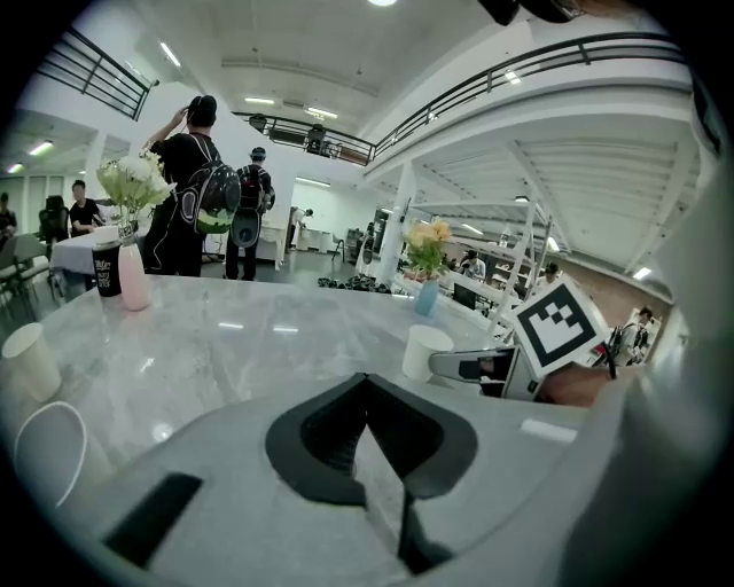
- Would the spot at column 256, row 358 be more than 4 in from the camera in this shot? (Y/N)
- Y
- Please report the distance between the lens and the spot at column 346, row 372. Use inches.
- 9.8 in
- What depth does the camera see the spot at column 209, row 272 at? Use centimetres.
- 207.8 cm
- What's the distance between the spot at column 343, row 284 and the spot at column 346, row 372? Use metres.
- 2.232 m
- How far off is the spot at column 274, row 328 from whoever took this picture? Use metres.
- 0.301 m
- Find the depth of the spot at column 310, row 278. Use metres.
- 2.942 m
